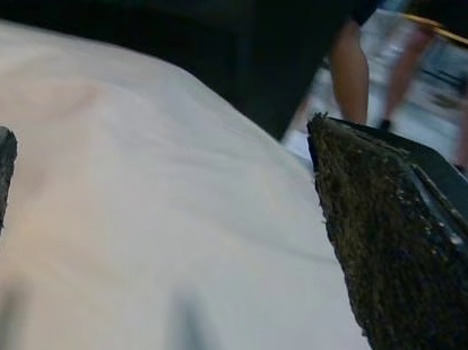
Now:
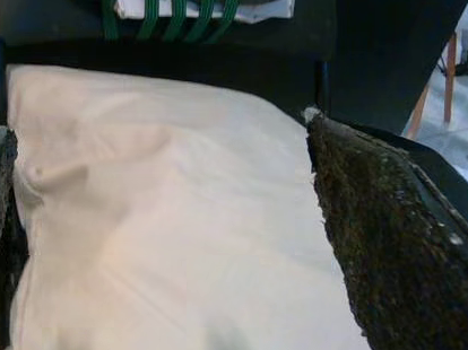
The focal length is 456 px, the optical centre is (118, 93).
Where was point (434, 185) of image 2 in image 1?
on the gripper
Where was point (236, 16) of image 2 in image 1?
out of view
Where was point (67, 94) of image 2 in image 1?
out of view
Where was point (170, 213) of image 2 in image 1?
[99, 183]
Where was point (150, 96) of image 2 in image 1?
[65, 55]
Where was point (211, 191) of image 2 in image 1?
[146, 157]
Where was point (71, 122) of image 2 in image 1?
out of view
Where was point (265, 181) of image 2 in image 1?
[202, 147]
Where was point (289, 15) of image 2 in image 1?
out of view
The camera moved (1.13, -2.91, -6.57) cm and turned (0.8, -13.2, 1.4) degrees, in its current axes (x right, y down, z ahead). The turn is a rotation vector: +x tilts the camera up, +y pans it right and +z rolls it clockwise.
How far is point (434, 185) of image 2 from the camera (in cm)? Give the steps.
Match in image 1: it moves with the camera, so can't triangulate
Depth ≈ 6.8 cm
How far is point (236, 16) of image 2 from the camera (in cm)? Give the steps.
Match in image 1: out of view, so can't triangulate
Depth ≈ 52.2 cm
